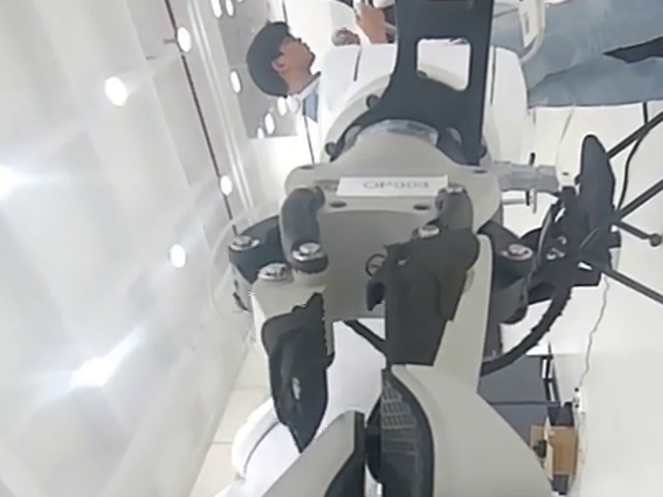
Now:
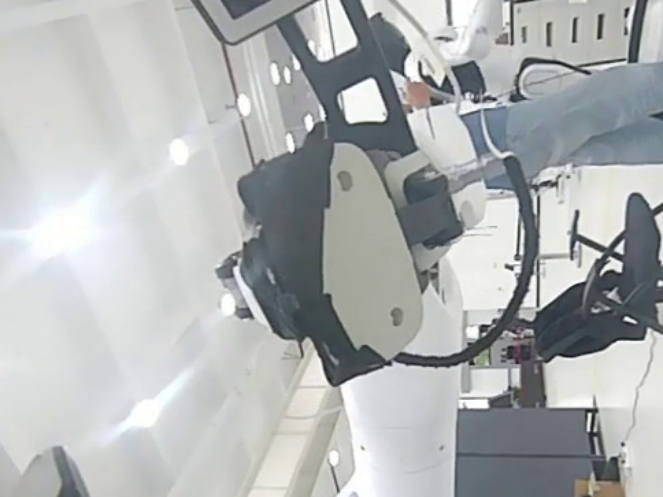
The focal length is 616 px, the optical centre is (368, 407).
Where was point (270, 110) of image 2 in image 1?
[212, 45]
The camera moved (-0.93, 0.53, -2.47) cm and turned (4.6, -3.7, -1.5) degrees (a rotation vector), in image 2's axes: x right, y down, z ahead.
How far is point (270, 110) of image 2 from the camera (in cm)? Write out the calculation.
Match in image 1: (212, 45)
Lens distortion: small
Without the rotation = (212, 45) rotated by (-4.6, 3.7, 1.5) degrees = (268, 110)
Parallax in x = 268 - 270 = -2 px, too small to triangulate
Depth by eye ≈ 588.0 cm
